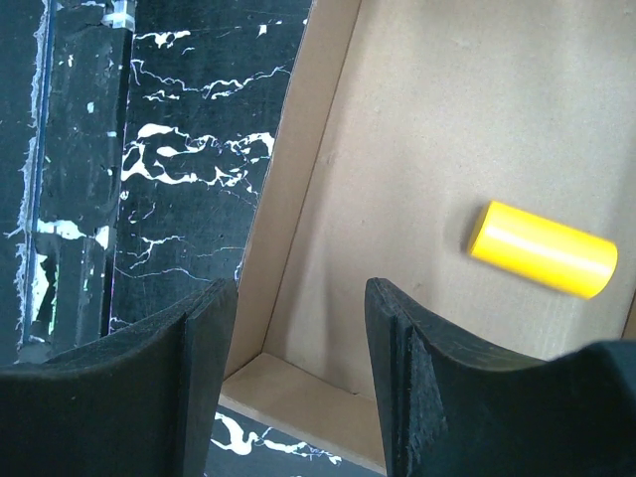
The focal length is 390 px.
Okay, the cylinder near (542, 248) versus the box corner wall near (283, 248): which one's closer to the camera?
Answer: The cylinder.
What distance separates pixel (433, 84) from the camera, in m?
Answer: 0.219 meters.
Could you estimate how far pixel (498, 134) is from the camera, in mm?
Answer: 210 millimeters.
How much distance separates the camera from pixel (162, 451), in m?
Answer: 0.086 meters.
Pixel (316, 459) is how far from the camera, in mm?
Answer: 225 millimeters.
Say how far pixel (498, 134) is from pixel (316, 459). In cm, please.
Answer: 20.9 centimeters.
